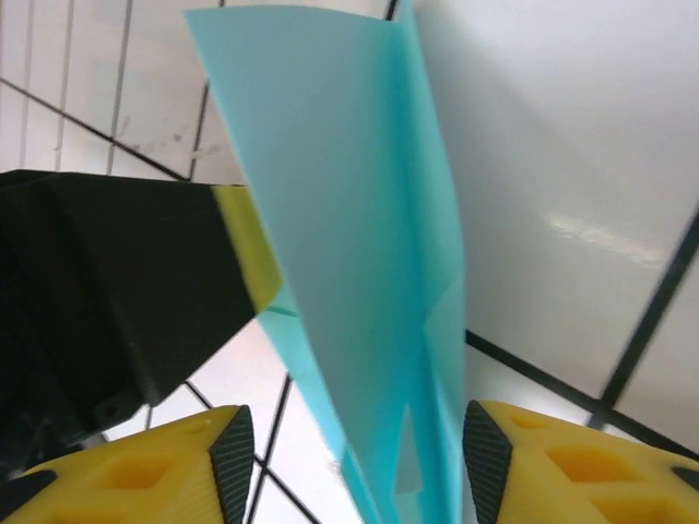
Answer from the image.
The spot at pixel (630, 36) is at a depth of 98 millimetres.
Between the spot at pixel (165, 378) and the spot at pixel (569, 474), the one closer to the camera is the spot at pixel (569, 474).
The photo places the spot at pixel (188, 384) at a depth of 229 millimetres.
The spot at pixel (559, 316) and the spot at pixel (411, 150) are 63 millimetres apart.
The depth of the spot at pixel (559, 316) is 110 millimetres.
Of the two, the spot at pixel (670, 121) and the spot at pixel (411, 150), the farther is the spot at pixel (411, 150).
